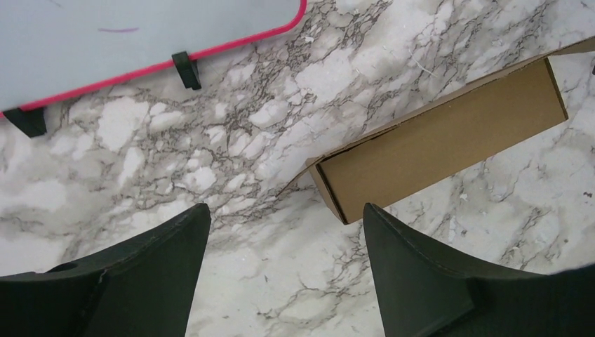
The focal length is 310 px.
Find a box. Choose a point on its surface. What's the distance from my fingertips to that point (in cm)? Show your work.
Where the fingertips would meet: at (285, 210), depth ≈ 14.9 cm
Box: at (506, 107), depth ≈ 21.2 cm
Forward = object depth − fingertip depth = 21.2 − 14.9 = 6.3 cm
Right of the fingertips ≈ 15.3 cm
Down from the fingertips ≈ -6.5 cm
Straight-line distance = √(forward² + right² + down²) = √(6.3² + 15.3² + (-6.5)²) = 17.8 cm
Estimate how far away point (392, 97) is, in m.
0.304
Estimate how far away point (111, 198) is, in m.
0.296
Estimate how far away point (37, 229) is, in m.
0.294
